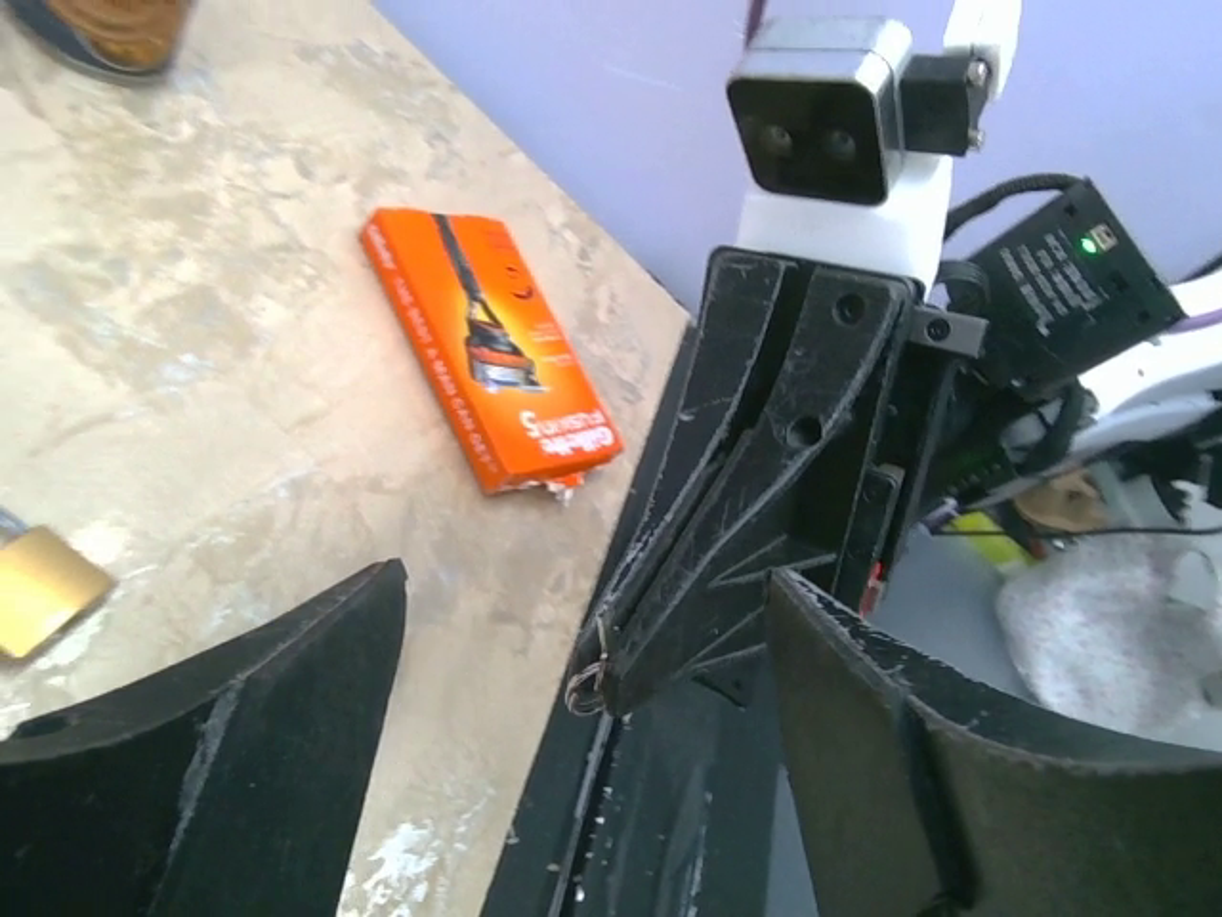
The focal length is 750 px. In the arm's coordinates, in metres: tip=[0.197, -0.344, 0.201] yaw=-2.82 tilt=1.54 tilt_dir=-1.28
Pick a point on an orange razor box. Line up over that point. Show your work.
Orange razor box: pixel (520, 402)
Going straight down, the gripper lands at: (269, 802)
Gap right in the picture: about 0.070 m
Gap up in the picture: about 0.222 m
Picture right, in the arm's axes = (cos(yaw), sin(yaw)) = (cos(-2.82), sin(-2.82)) = (-0.949, -0.316)
Picture up, in the arm's axes = (-sin(yaw), cos(yaw)) = (0.316, -0.949)
Move = gap right * picture right + gap up * picture up = 0.070 * (-0.949, -0.316) + 0.222 * (0.316, -0.949) = (0.004, -0.233) m
New position = tip + move = (0.197, -0.344) + (0.004, -0.233) = (0.201, -0.577) m
Length of the move = sqrt(0.004^2 + (-0.233)^2) = 0.233 m
Lined up before the move (within 0.02 m)? 0.233 >= 0.02, so no
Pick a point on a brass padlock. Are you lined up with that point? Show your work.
Brass padlock: pixel (52, 583)
Going straight down, the gripper lands at: (269, 802)
Gap right in the picture: about -0.090 m
Gap up in the picture: about 0.050 m
Picture right, in the arm's axes = (cos(yaw), sin(yaw)) = (cos(-2.82), sin(-2.82)) = (-0.949, -0.316)
Picture up, in the arm's axes = (-sin(yaw), cos(yaw)) = (0.316, -0.949)
Move = gap right * picture right + gap up * picture up = -0.090 * (-0.949, -0.316) + 0.050 * (0.316, -0.949) = (0.101, -0.019) m
New position = tip + move = (0.197, -0.344) + (0.101, -0.019) = (0.298, -0.363) m
Length of the move = sqrt(0.101^2 + (-0.019)^2) = 0.103 m
Lined up (within 0.02 m)? 0.103 >= 0.02, so no
